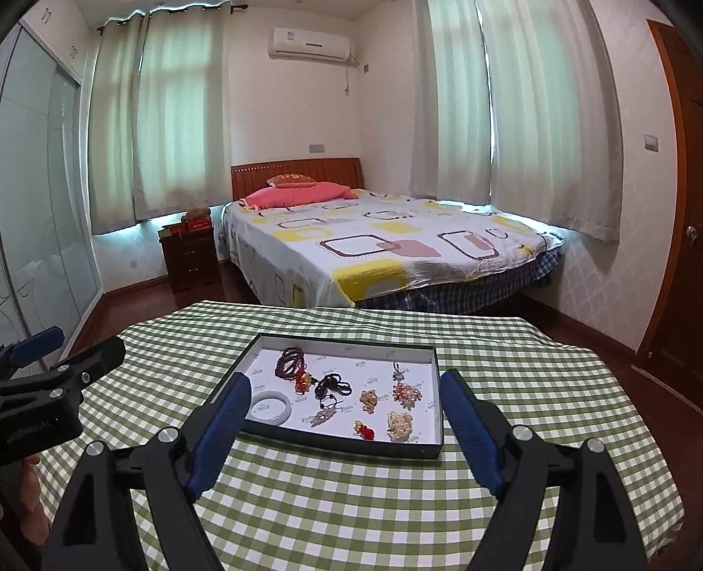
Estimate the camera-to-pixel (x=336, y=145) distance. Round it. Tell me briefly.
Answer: Depth: 282 cm.
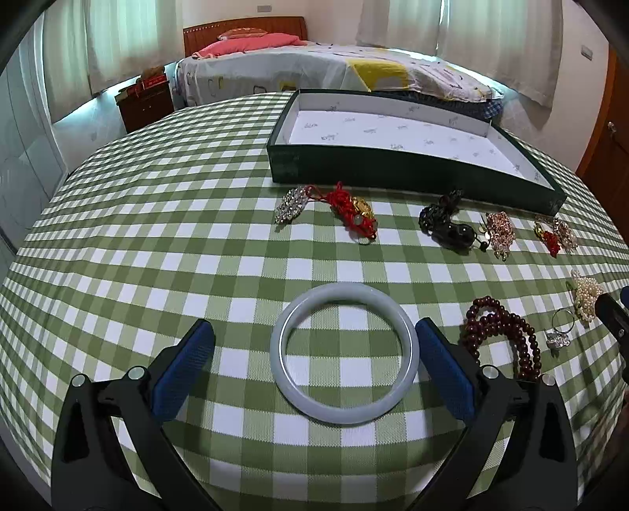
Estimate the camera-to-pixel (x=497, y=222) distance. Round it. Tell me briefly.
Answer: Depth: 16 cm.
